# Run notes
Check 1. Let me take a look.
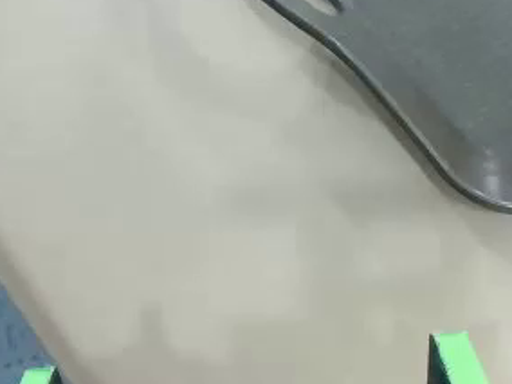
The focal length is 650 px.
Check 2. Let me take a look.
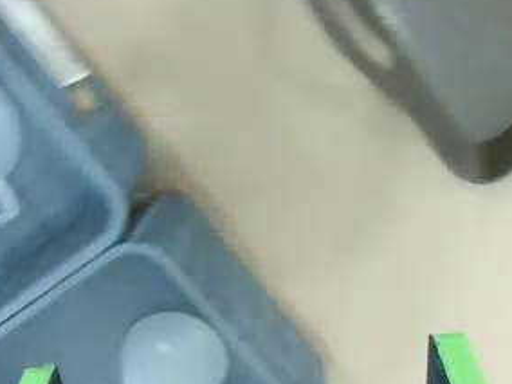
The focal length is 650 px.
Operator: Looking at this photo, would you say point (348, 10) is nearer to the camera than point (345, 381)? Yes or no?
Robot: yes
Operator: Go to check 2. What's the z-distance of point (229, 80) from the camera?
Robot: 442 mm
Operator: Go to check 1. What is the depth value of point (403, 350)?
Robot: 237 mm
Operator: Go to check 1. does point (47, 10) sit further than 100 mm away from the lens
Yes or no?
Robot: yes
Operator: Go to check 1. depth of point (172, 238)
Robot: 252 mm
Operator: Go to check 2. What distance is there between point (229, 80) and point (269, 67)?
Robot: 28 mm
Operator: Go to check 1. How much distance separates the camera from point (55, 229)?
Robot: 259 mm
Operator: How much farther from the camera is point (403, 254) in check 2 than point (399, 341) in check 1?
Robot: 242 mm
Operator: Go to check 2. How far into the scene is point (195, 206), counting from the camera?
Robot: 469 mm
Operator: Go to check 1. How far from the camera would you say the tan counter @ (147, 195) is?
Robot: 254 mm
